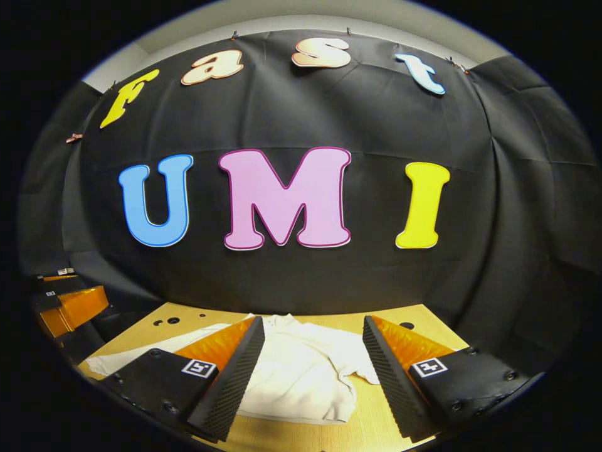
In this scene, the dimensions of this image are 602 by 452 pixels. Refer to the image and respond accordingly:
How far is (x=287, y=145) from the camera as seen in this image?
0.509m

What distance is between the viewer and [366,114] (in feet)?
1.627

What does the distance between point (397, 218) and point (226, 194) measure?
495 millimetres

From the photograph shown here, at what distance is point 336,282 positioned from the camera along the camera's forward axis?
60.7 centimetres

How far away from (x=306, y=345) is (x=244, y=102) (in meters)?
0.821

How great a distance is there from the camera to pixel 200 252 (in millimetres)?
570

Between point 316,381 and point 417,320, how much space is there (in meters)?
0.442

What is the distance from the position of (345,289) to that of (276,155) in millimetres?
505

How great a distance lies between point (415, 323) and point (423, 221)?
15.65 inches

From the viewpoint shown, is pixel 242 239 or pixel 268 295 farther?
pixel 268 295

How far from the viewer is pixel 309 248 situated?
0.565 meters

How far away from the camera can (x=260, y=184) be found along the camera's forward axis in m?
0.511

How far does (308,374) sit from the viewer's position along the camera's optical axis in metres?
0.345

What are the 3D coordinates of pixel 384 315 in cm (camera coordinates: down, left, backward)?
(36.8, -30.1, -62.1)

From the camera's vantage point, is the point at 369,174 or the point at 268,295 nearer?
the point at 369,174

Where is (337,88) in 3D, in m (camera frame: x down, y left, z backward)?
(-0.486, -0.105, -0.480)

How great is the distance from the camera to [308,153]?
51.0cm

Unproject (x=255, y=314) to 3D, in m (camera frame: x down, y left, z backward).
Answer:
(0.376, 0.176, -0.679)

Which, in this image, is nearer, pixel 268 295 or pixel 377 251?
pixel 377 251

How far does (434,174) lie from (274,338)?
29.99 inches

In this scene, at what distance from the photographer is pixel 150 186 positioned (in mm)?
495
